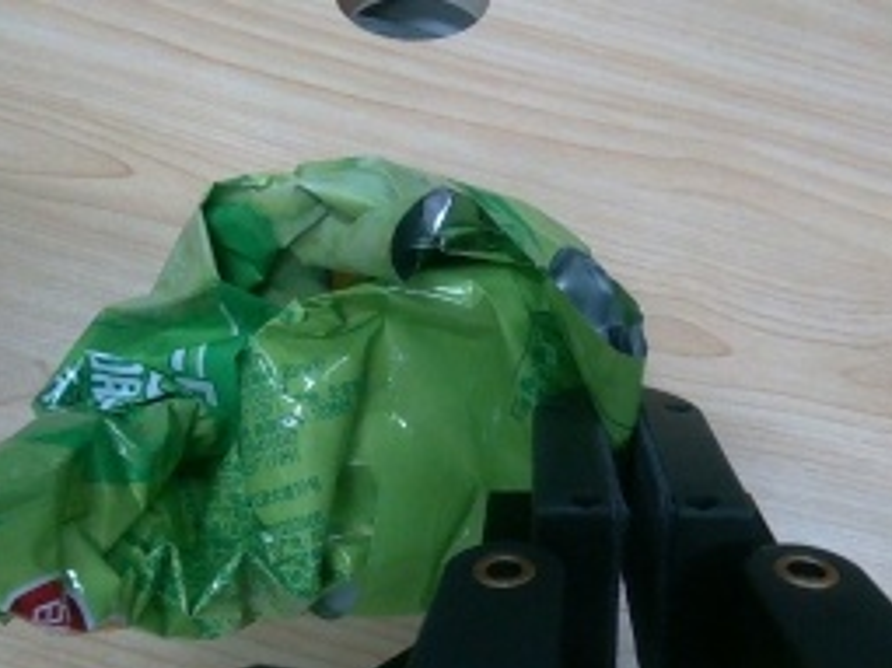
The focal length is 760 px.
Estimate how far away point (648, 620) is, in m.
0.085
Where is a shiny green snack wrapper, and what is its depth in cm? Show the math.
Position in the image: (260, 459)
Edges: (92, 327), (385, 613)
Span in pixels = √((385 − 92)² + (613 − 327)²) = 409 px
Physical span ≈ 5.4 cm
Depth = focal length × physical span / span in pixels = 760 × 5.4 / 409 = 10.0 cm
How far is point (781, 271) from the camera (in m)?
0.205
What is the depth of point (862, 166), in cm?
22.7
